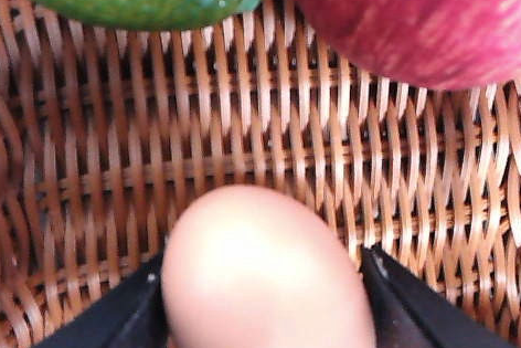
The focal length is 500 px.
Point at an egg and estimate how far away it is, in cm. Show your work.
Position in the image: (264, 294)
Endpoints: (163, 296), (365, 296)
Apparent size = 365 - 163 = 202 px
Real size ~ 4.3 cm
Depth = focal length * real size / apparent size = 500 * 4.3 / 202 = 10.6 cm
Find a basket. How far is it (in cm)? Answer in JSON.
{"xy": [65, 137], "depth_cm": 12.6}
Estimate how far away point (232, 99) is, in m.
0.131
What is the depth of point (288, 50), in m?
0.131
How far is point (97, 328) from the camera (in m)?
0.086
